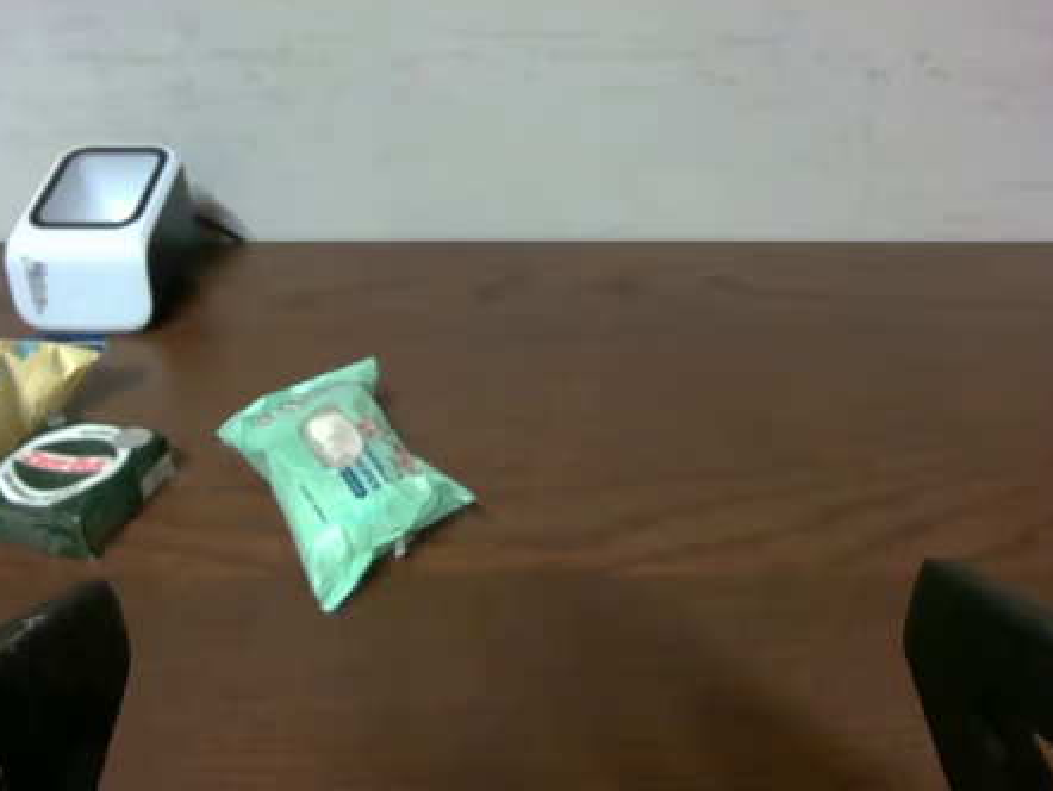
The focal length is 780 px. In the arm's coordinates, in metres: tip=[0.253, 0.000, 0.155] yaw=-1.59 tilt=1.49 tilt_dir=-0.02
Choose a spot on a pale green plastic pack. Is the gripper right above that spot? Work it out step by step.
Pale green plastic pack: at (358, 491)
Going straight down, the gripper lands: below the image
Offset right in the image ≈ -0.060 m
Offset up in the image ≈ 0.184 m
Image right, in the arm's axes = (cos(yaw), sin(yaw)) = (cos(-1.59), sin(-1.59)) = (-0.019, -1.000)
Image up, in the arm's axes = (-sin(yaw), cos(yaw)) = (1.000, -0.019)
Move = offset right × image right + offset up × image up = -0.060 × (-0.019, -1.000) + 0.184 × (1.000, -0.019) = (0.185, 0.057) m
Goal = tip + move = (0.253, 0.000) + (0.185, 0.057) = (0.438, 0.057) m
Distance to move = √(0.185² + 0.057²) = 0.194 m
Lined up (within 0.02 m)? 0.194 ≥ 0.02, so no
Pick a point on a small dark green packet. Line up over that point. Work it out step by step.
Small dark green packet: at (58, 496)
Going straight down, the gripper lands: below the image
Offset right in the image ≈ -0.189 m
Offset up in the image ≈ 0.187 m
Image right, in the arm's axes = (cos(yaw), sin(yaw)) = (cos(-1.59), sin(-1.59)) = (-0.019, -1.000)
Image up, in the arm's axes = (-sin(yaw), cos(yaw)) = (1.000, -0.019)
Move = offset right × image right + offset up × image up = -0.189 × (-0.019, -1.000) + 0.187 × (1.000, -0.019) = (0.191, 0.185) m
Goal = tip + move = (0.253, 0.000) + (0.191, 0.185) = (0.444, 0.185) m
Distance to move = √(0.191² + 0.185²) = 0.266 m
Lined up before the move (within 0.02 m)? 0.266 ≥ 0.02, so no
